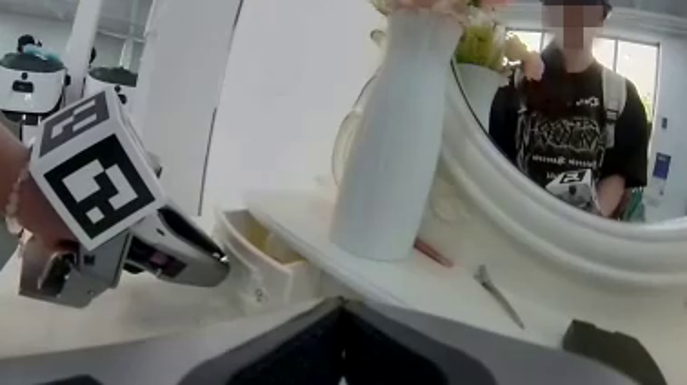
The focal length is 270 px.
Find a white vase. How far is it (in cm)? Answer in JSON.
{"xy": [389, 171], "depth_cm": 23.6}
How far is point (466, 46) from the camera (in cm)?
33.1
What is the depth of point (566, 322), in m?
0.18
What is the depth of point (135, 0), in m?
2.46
